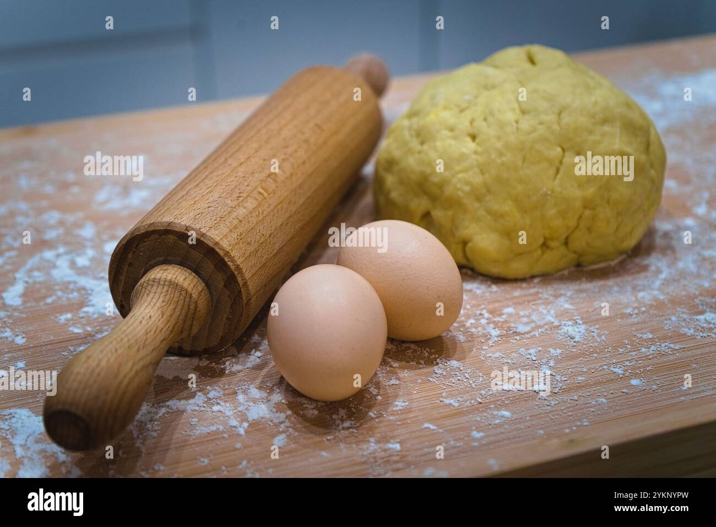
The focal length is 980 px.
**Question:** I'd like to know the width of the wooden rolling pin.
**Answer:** Just about 2.5 inches.

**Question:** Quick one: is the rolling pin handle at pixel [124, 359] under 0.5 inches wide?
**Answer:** No

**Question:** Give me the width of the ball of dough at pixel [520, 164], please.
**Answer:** Around 5.7 inches across.

